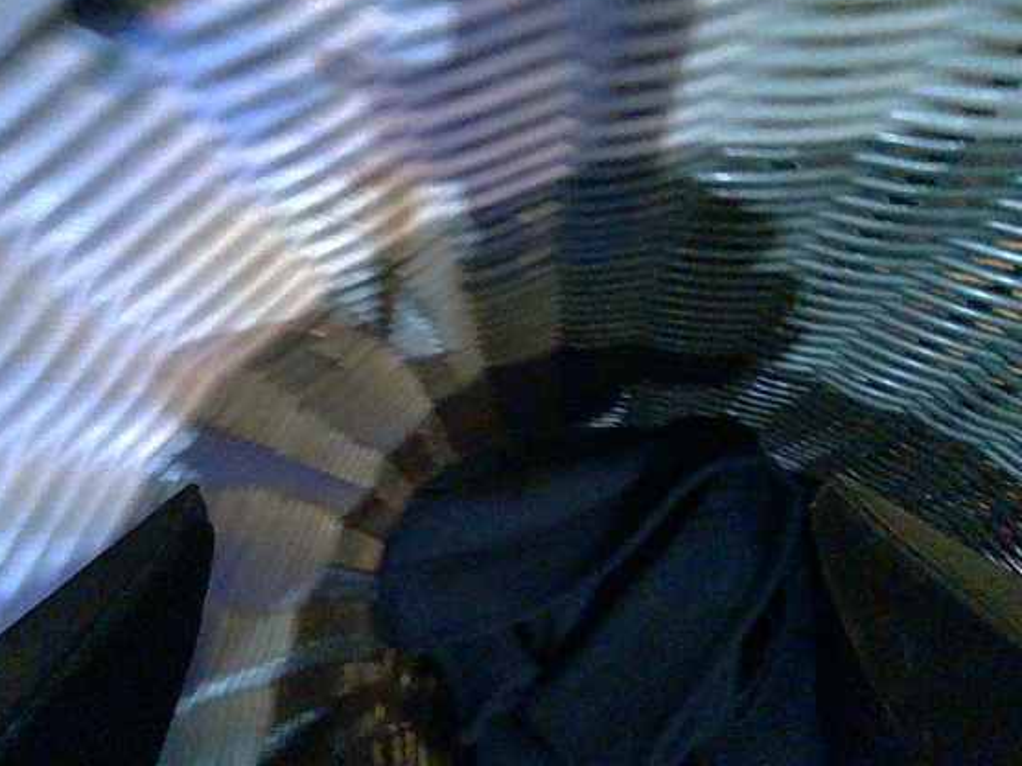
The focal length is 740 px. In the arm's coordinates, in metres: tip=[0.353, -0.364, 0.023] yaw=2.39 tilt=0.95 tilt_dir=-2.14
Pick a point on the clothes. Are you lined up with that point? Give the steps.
Clothes: at (638, 599)
Going straight down, the gripper lands at: (580, 595)
Error right in the image ≈ 0.023 m
Error up in the image ≈ -0.001 m
Image right, in the arm's axes = (cos(yaw), sin(yaw)) = (cos(2.39), sin(2.39)) = (-0.731, 0.683)
Image up, in the arm's axes = (-sin(yaw), cos(yaw)) = (-0.683, -0.731)
Move = error right · image right + error up · image up = 0.023 · (-0.731, 0.683) + (-0.001) · (-0.683, -0.731) = (-0.016, 0.016) m
New position = tip + move = (0.353, -0.364) + (-0.016, 0.016) = (0.337, -0.348) m
Length of the move = √((-0.016)² + 0.016²) = 0.023 m
Lined up (within 0.02 m)? 0.023 ≥ 0.02, so no
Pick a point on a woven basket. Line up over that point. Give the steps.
Woven basket: at (120, 212)
Going straight down, the gripper lands at: (580, 595)
Error right in the image ≈ -0.069 m
Error up in the image ≈ 0.055 m
Image right, in the arm's axes = (cos(yaw), sin(yaw)) = (cos(2.39), sin(2.39)) = (-0.731, 0.683)
Image up, in the arm's axes = (-sin(yaw), cos(yaw)) = (-0.683, -0.731)
Move = error right · image right + error up · image up = -0.069 · (-0.731, 0.683) + 0.055 · (-0.683, -0.731) = (0.013, -0.087) m
New position = tip + move = (0.353, -0.364) + (0.013, -0.087) = (0.366, -0.451) m
Length of the move = √(0.013² + (-0.087)²) = 0.088 m
Lined up to begin with (within 0.02 m)? 0.088 ≥ 0.02, so no
